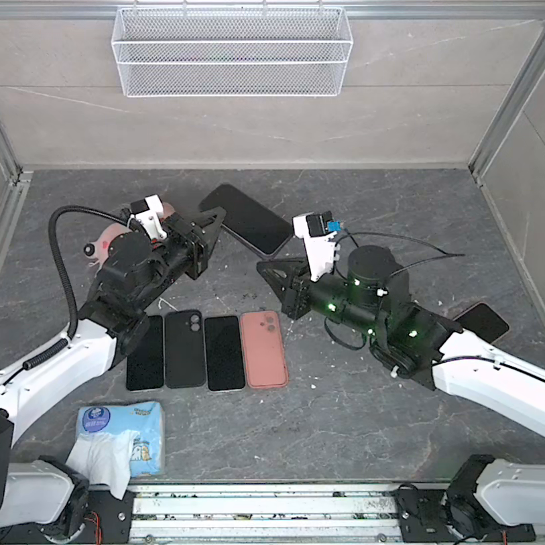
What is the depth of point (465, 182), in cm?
123.1
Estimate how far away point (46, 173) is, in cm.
122.3
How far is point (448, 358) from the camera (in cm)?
54.5
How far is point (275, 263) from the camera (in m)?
0.717
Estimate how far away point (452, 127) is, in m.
1.188
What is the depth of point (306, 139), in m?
1.207
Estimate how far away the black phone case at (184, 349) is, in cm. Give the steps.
Endpoints: (184, 310), (184, 388)
Actual span ≈ 15.0 cm
Apparent span = 388 − 310 = 78 px
Focal length ≈ 490 px
Distance = focal length × actual span ÷ apparent span = 490 × 15.0 ÷ 78 = 94.2 cm
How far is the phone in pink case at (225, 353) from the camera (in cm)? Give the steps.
Endpoints: (225, 316), (225, 390)
Actual span ≈ 14.0 cm
Apparent span = 390 − 316 = 74 px
Distance = focal length × actual span ÷ apparent span = 490 × 14.0 ÷ 74 = 92.7 cm
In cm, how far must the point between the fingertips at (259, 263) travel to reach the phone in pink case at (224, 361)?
26.2
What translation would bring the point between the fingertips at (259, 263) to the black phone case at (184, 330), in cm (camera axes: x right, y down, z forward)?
-13.2, 15.3, 19.9
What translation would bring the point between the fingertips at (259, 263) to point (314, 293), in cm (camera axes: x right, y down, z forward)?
6.9, 3.1, -8.2
